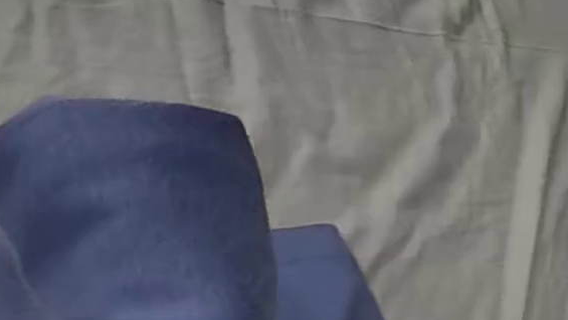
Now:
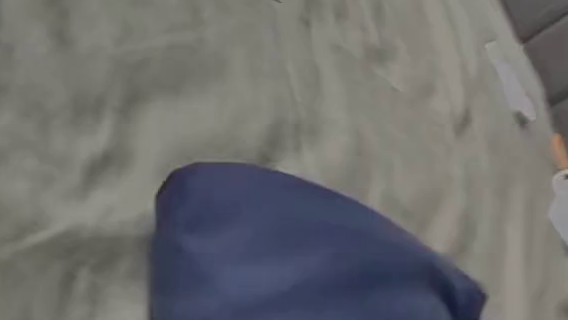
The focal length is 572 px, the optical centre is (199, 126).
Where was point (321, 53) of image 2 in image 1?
[236, 28]
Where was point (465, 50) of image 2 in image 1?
out of view
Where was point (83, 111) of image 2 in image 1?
out of view
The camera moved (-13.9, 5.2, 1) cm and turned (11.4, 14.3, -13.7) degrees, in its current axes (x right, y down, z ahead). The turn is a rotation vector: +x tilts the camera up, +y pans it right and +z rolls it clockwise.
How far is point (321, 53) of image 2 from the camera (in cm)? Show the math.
In image 1: (236, 28)
Lens distortion: small
Corrected for the turn = (236, 28) rotated by (-11.4, -14.3, 13.7) degrees = (102, 136)
Parallax in x = 102 - 321 = -219 px
Pixels from centre = 102 - 199 = -97 px
Depth = (focal length · move right - pixels from centre · move ahead) / parallax = (572 · (-13.9) - (-97) · 1) / (-219) = (-7950.8 - (-97)) / (-219) = -7853.8 / (-219) = 35.9 cm
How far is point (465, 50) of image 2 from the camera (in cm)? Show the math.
In image 1: out of view, so can't triangulate
Depth ≈ 68.1 cm
